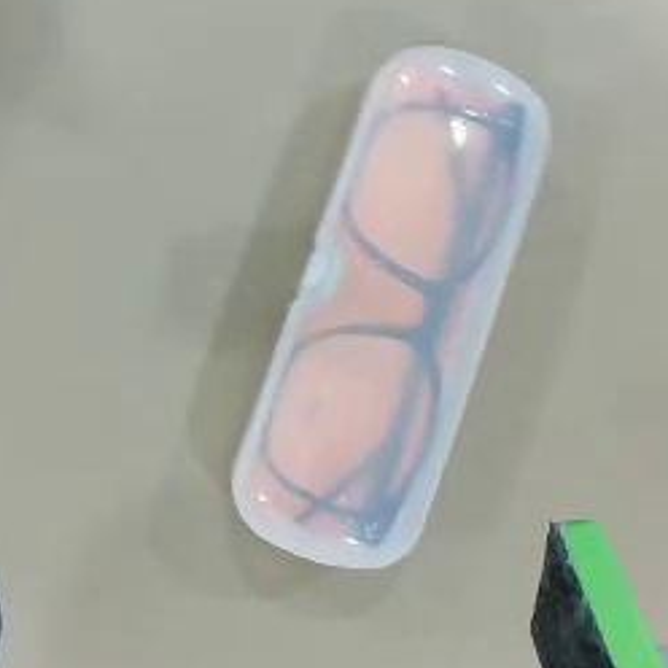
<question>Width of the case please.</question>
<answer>2.6 inches</answer>
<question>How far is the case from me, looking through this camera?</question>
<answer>12.5 inches</answer>
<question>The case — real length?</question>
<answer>6.9 inches</answer>
